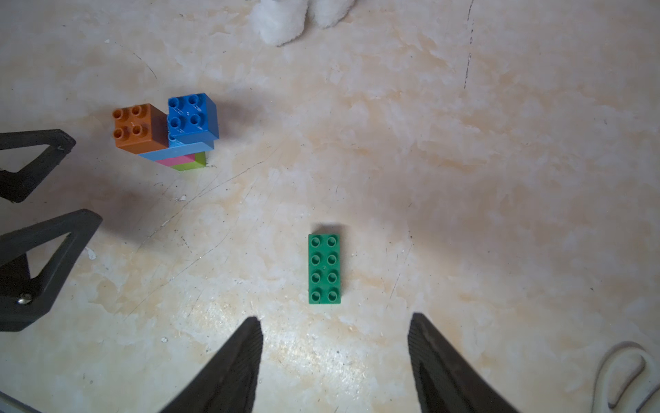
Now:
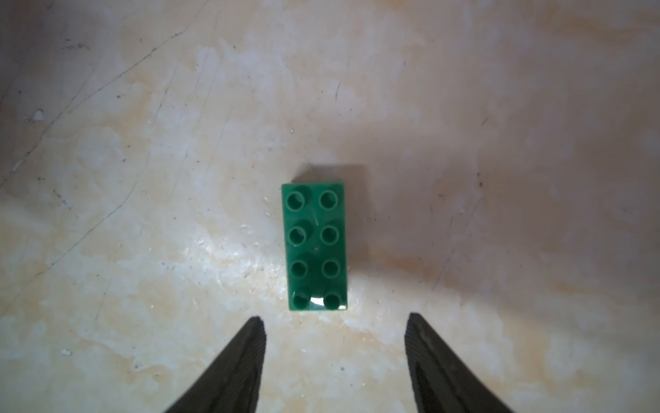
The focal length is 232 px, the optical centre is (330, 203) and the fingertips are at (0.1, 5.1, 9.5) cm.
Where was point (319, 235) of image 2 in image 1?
[326, 260]
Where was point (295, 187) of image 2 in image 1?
[315, 235]
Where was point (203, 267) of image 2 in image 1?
[258, 283]
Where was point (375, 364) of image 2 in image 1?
[358, 348]
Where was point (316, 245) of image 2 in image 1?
[324, 265]
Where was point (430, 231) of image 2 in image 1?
[386, 262]
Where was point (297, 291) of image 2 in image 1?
[314, 291]
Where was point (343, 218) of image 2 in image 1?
[338, 251]
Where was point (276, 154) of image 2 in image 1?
[305, 219]
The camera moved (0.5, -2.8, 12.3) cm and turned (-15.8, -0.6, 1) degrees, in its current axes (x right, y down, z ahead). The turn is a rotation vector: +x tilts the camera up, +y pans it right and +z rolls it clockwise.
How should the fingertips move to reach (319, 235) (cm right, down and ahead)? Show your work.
Same point in image 1: (326, 260)
Lens distortion: small, but non-square pixels can throw off triangulation
Estimated depth ~ 12.2 cm
Right of the camera = (x - centre x) * depth / focal length = (319 - 330) * 12.2 / 232 = -0.6 cm
Down from the camera = (y - centre y) * depth / focal length = (235 - 203) * 12.2 / 232 = 1.7 cm
From the fingertips = (right, down, depth) - fingertips = (-0.6, 1.7, 12.2) - (0.1, 5.1, 9.5) = (-0.7, -3.4, 2.7) cm
Between the fingers? no
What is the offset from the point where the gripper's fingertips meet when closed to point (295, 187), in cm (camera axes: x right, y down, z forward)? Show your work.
Same point in image 1: (315, 235)
Lens distortion: small
Without the rotation = (315, 235) rotated by (15.8, 0.6, -1) degrees = (317, 171)
Disparity in x = 317 - 295 = 22 px
Pixels from centre = 317 - 330 = -13 px
Depth = (focal length * move right - pixels from centre * move ahead) / disparity = (232 * 0.5 - (-13) * 12.3) / 22 = (116 - (-159.9)) / 22 = 275.9 / 22 = 12.5 cm
Right of the camera = (x - centre x) * depth / focal length = (295 - 330) * 12.5 / 232 = -1.9 cm
Down from the camera = (y - centre y) * depth / focal length = (187 - 203) * 12.5 / 232 = -0.9 cm
From the fingertips = (right, down, depth) - fingertips = (-1.9, -0.9, 12.5) - (0.1, 5.1, 9.5) = (-2.0, -6.0, 3.0) cm
Between the fingers? no
